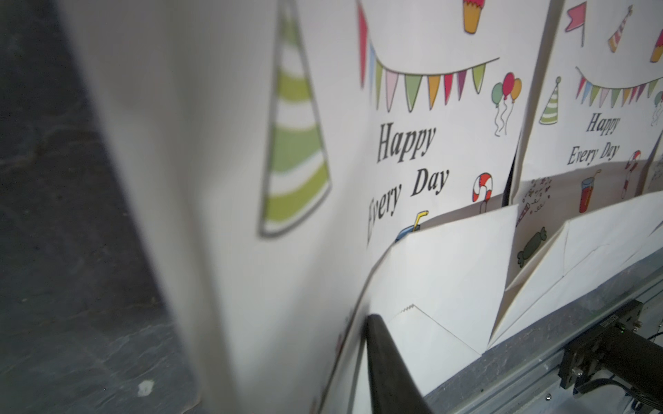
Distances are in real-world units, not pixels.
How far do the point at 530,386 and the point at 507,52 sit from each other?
0.377 meters

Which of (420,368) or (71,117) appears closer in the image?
(71,117)

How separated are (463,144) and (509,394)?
1.037 ft

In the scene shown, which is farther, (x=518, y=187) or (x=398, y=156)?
(x=518, y=187)

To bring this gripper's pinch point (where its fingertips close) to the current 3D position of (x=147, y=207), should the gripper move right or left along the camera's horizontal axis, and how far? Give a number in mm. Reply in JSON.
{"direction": "left", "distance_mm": 71}

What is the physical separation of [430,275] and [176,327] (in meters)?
0.134

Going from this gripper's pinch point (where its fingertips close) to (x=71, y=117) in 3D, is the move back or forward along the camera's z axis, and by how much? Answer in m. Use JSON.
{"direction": "back", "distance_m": 0.020}

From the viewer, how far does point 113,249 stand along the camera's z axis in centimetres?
8.8

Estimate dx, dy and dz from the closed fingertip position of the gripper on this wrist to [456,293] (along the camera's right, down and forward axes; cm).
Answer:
(8.1, 0.8, 6.0)

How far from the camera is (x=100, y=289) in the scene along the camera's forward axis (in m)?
0.089

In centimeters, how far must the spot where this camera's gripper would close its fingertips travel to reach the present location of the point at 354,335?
0.9

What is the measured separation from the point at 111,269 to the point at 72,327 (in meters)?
0.025

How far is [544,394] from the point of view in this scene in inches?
12.28

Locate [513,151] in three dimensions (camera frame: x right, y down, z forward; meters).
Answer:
(0.111, -0.029, 0.143)

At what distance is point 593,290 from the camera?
290 millimetres

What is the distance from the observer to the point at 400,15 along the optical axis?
0.285 feet

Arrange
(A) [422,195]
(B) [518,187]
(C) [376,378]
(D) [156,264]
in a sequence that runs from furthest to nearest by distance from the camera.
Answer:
(B) [518,187], (A) [422,195], (D) [156,264], (C) [376,378]

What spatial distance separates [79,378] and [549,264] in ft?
0.900

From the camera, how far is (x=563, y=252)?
170mm

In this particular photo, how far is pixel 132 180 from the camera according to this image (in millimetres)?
84

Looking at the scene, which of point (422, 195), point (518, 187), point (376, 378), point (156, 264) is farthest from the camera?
point (518, 187)

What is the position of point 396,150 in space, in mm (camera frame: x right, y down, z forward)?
(29, -22, 107)

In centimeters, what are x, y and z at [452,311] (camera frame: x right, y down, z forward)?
(8.1, 7.2, 16.0)

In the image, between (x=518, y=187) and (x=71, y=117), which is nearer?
(x=71, y=117)

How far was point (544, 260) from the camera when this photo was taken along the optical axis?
0.539 ft

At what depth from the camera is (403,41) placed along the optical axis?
0.091 metres

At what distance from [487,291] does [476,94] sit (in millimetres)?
130
